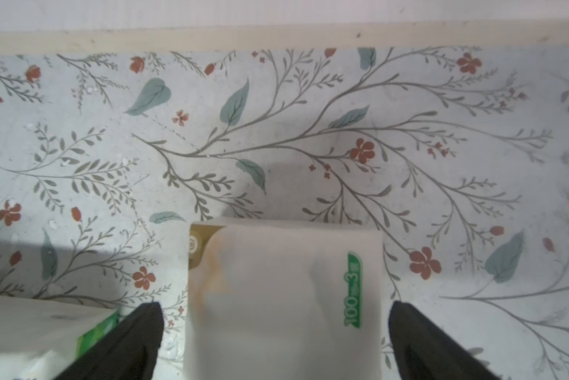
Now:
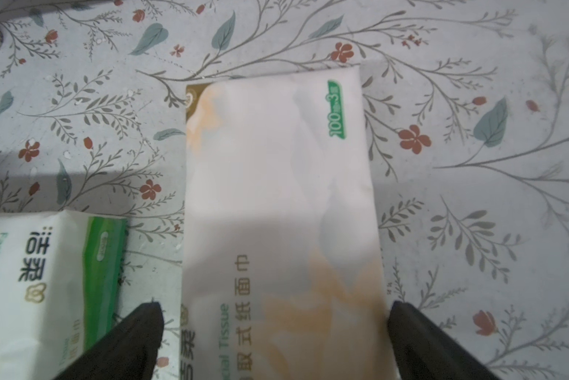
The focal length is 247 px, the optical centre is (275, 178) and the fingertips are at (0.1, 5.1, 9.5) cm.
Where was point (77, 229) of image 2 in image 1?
[65, 360]
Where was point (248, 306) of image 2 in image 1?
out of view
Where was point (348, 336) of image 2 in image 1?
out of view
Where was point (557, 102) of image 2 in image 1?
out of view
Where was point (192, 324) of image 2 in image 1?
out of view
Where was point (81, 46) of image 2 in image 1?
[69, 93]
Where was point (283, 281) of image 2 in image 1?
out of view
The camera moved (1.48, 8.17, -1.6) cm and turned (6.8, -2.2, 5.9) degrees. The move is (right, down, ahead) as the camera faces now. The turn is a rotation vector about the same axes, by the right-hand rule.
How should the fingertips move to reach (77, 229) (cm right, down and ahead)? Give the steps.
In image 1: (65, 360)
Lens distortion: small
Corrected for the turn = (65, 360) rotated by (-6.8, 2.2, -5.9) degrees = (82, 426)
Parallax in y = 426 - 229 = 197 px
Pixels from centre = 426 - 178 = 248 px
Depth = (focal length × move down - pixels from centre × move ahead) / parallax = (247 × 8.17 - 248 × (-1.6)) / 197 = (2017.99 - (-396.8)) / 197 = 2414.79 / 197 = 12.3 cm
Right of the camera = (x - centre x) × depth / focal length = (77 - 275) × 12.3 / 247 = -9.9 cm
Down from the camera = (y - centre y) × depth / focal length = (229 - 178) × 12.3 / 247 = 2.5 cm
From the fingertips = (right, down, depth) - fingertips = (-9.9, 2.5, 12.3) - (0.1, 5.1, 9.5) = (-10.0, -2.6, 2.8) cm
Is that point where the fingertips would close? no
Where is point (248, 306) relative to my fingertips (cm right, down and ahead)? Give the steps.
In image 1: out of view, so can't triangulate
Depth by eye ≈ 10.0 cm
Right of the camera ≈ -1.1 cm
Down from the camera ≈ 4.8 cm
From the fingertips = (right, down, depth) - fingertips = (-1.1, 4.8, 10.0) - (0.1, 5.1, 9.5) = (-1.2, -0.3, 0.5) cm
Is that point where the fingertips would close? maybe
